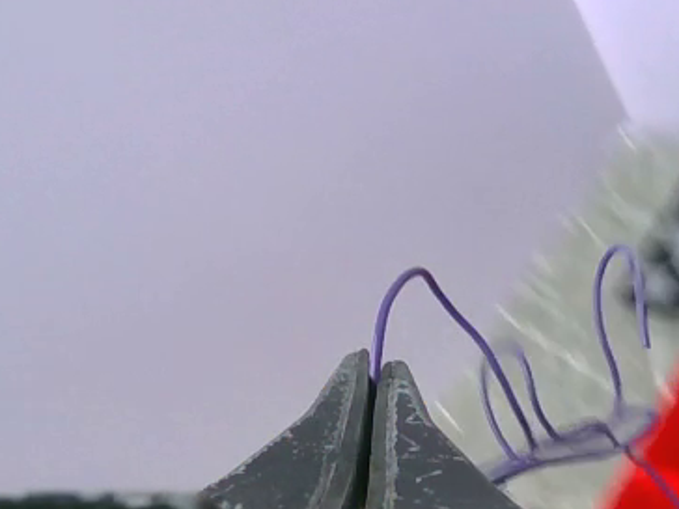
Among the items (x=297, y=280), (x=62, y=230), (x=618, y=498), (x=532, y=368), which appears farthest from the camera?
(x=532, y=368)

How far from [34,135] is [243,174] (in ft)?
0.62

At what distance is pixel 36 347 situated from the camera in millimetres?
655

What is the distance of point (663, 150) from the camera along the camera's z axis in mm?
972

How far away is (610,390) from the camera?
0.75m

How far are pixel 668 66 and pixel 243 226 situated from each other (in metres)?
0.60

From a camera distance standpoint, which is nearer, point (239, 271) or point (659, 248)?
point (239, 271)

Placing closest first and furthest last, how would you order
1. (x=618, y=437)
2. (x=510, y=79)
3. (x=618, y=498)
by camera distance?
(x=618, y=498) < (x=618, y=437) < (x=510, y=79)

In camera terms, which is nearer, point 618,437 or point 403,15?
point 618,437

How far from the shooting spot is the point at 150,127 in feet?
2.24

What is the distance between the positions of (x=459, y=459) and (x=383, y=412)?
21mm

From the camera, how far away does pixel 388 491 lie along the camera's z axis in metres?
0.08

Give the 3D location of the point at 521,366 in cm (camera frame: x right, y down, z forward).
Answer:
(21.8, 13.4, 85.6)

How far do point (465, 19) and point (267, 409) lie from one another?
1.648 feet

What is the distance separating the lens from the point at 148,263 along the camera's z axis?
2.292 feet

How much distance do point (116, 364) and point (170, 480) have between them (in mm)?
136

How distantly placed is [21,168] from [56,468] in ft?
0.88

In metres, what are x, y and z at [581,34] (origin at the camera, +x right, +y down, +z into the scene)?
(0.328, -0.299, 0.974)

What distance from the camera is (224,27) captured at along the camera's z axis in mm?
708

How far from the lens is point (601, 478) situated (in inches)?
27.20

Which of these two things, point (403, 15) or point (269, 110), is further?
point (403, 15)

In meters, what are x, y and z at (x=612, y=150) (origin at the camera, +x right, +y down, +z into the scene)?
(0.397, -0.152, 1.036)

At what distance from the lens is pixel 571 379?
0.80 m
